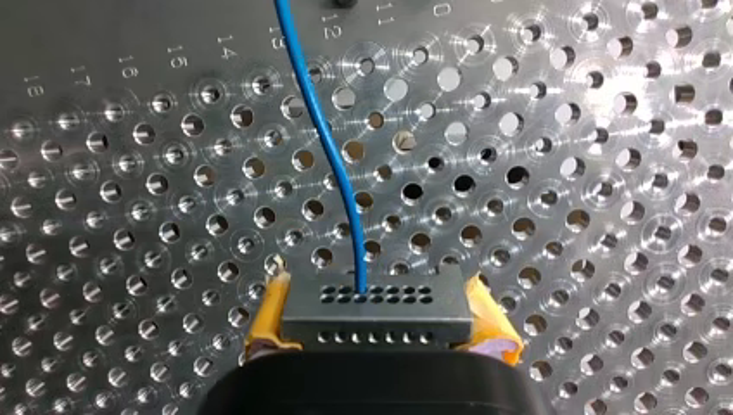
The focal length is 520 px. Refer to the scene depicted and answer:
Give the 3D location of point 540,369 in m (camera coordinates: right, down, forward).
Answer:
(0.072, 0.062, 0.219)

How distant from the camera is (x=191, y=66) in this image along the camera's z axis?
0.651 ft

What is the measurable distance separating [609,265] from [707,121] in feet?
0.204

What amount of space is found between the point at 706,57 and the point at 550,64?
0.054 m

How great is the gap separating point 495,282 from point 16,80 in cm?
20.5

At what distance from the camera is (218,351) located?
22.3 centimetres

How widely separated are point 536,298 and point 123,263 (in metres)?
0.170

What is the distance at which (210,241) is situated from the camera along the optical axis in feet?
0.699

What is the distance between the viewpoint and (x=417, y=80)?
0.633 feet

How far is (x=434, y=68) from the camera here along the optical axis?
0.191 metres

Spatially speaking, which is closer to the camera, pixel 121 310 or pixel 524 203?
pixel 524 203

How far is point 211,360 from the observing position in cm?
22.5

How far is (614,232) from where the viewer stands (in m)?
0.200

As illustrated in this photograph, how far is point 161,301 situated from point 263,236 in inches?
2.12

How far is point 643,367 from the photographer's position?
210mm

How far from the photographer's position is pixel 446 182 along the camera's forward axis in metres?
0.200

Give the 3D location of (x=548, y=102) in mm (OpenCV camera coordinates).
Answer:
(66, -44, 191)

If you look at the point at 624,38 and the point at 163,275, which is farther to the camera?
the point at 163,275

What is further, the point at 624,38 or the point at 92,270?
the point at 92,270

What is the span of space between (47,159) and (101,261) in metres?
0.046

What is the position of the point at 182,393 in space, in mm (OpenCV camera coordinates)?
(-82, 75, 229)
